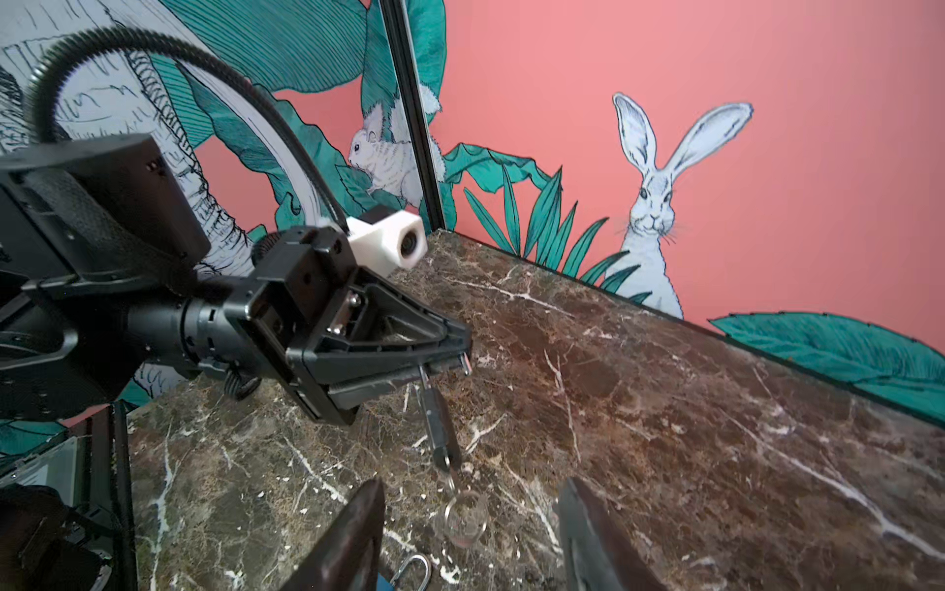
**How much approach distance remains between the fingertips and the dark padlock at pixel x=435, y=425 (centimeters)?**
5.1 cm along the approach axis.

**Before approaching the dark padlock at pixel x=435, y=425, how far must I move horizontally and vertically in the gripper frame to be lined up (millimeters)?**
The gripper should go 14 mm to the left and 26 mm down.

